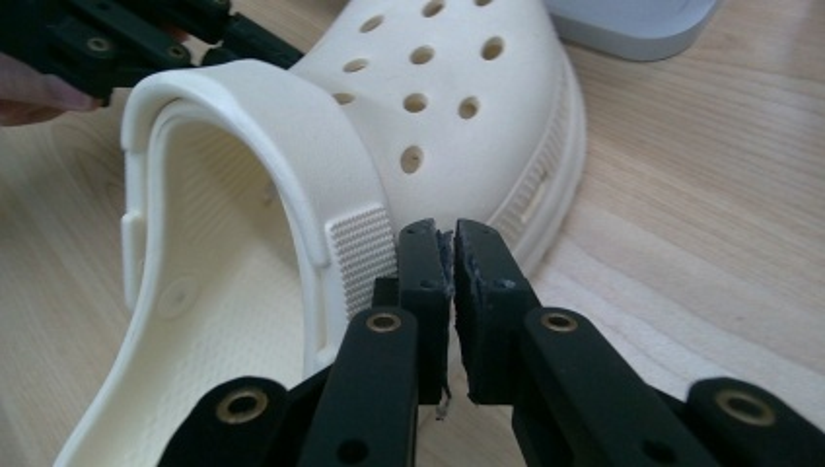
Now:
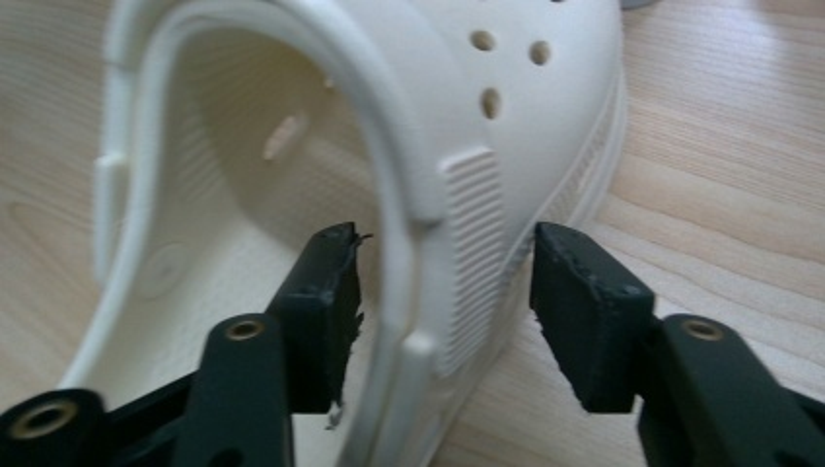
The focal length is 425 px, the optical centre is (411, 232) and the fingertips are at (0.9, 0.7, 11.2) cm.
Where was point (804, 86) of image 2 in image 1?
[808, 162]
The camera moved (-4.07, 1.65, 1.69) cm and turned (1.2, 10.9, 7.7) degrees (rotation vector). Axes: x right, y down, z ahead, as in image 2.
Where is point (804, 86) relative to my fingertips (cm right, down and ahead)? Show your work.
Same point in image 1: (808, 162)
Lens distortion: small
With the camera's turn undone = (808, 162) rotated by (-1.2, -10.9, -7.7) degrees = (667, 140)
Parallax in x = 667 − 804 = -137 px
Pixels from centre = 667 − 411 = 256 px
Depth = (focal length × move right − pixels from centre × move ahead) ÷ parallax = (425 × (-4.07) − 256 × 1.69) ÷ (-137) = (-1729.75 − 432.64) ÷ (-137) = -2162.39 ÷ (-137) = 15.8 cm
Right of the camera = (x − centre x) × depth ÷ focal length = (804 − 411) × 15.8 ÷ 425 = 14.6 cm
Down from the camera = (y − centre y) × depth ÷ focal length = (86 − 232) × 15.8 ÷ 425 = -5.4 cm
From the fingertips = (right, down, depth) − fingertips = (14.6, -5.4, 15.8) − (0.9, 0.7, 11.2) = (13.7, -6.1, 4.6) cm
Would closing now pinch that exact spot? no
